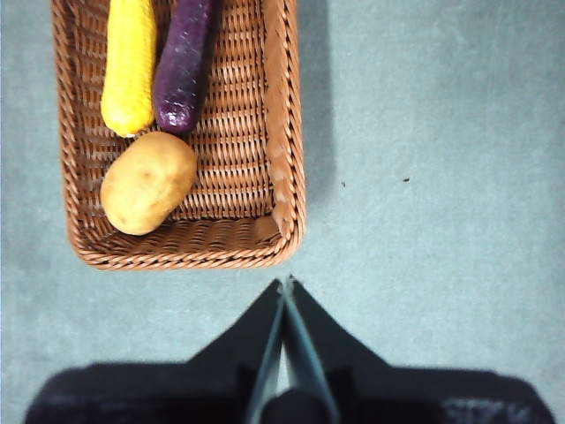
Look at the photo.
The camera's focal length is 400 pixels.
What's the z-distance of the basket seen at <288, 132> from the camera, in inches? Just the number.
11.5
What's the z-distance of pixel <267, 397> from the camera, in inches? Just the number.
3.7
What's the z-distance of pixel <464, 171> from the camera, in inches? Just the number.
13.3
What's the z-distance of pixel <518, 348> from the camera, in inches? Just the number.
13.4
